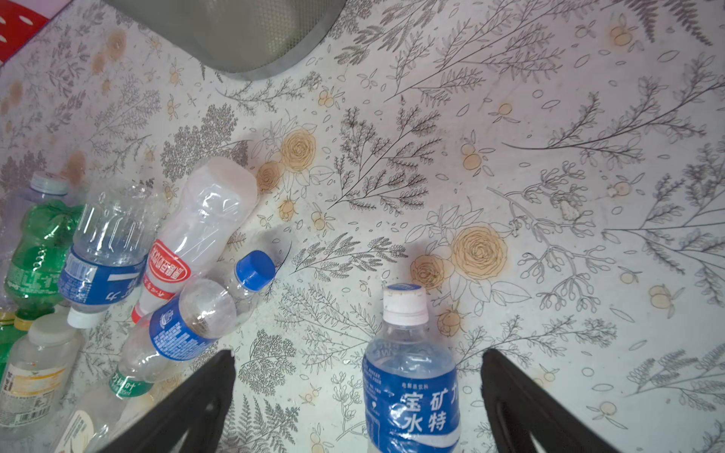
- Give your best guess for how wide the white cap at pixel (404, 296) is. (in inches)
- 1.1 in
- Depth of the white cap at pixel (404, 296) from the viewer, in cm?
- 16.9 cm
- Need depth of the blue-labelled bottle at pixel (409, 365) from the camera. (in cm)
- 15.7 cm
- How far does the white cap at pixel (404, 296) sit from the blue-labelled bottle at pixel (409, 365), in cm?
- 3.9 cm
